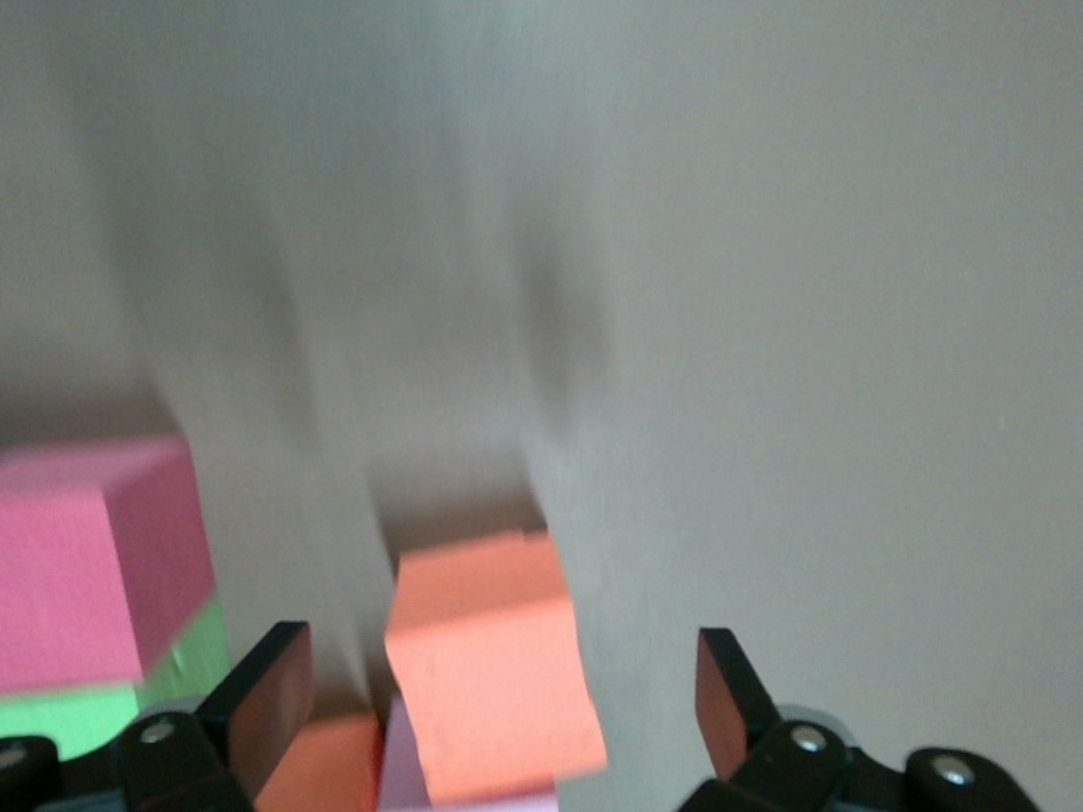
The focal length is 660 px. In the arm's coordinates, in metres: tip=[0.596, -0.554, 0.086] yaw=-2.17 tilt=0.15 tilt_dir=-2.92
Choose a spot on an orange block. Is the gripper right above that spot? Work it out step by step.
Orange block: at (483, 643)
Going straight down, the gripper lands at: (501, 610)
Offset right in the image ≈ -0.005 m
Offset up in the image ≈ -0.006 m
Image right, in the arm's axes = (cos(yaw), sin(yaw)) = (cos(-2.17), sin(-2.17)) = (-0.564, -0.826)
Image up, in the arm's axes = (-sin(yaw), cos(yaw)) = (0.826, -0.564)
Move = offset right × image right + offset up × image up = -0.005 × (-0.564, -0.826) + (-0.006) × (0.826, -0.564) = (-0.002, 0.008) m
Goal = tip + move = (0.596, -0.554) + (-0.002, 0.008) = (0.594, -0.546) m
Distance to move = √((-0.002)² + 0.008²) = 0.008 m
Lined up (within 0.02 m)? 0.008 < 0.02, so yes
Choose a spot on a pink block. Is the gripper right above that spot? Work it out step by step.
Pink block: at (107, 574)
Going straight down, the gripper lands at: (501, 610)
Offset right in the image ≈ -0.110 m
Offset up in the image ≈ 0.016 m
Image right, in the arm's axes = (cos(yaw), sin(yaw)) = (cos(-2.17), sin(-2.17)) = (-0.564, -0.826)
Image up, in the arm's axes = (-sin(yaw), cos(yaw)) = (0.826, -0.564)
Move = offset right × image right + offset up × image up = -0.110 × (-0.564, -0.826) + 0.016 × (0.826, -0.564) = (0.075, 0.082) m
Goal = tip + move = (0.596, -0.554) + (0.075, 0.082) = (0.671, -0.472) m
Distance to move = √(0.075² + 0.082²) = 0.111 m
Lined up (within 0.02 m)? 0.111 ≥ 0.02, so no
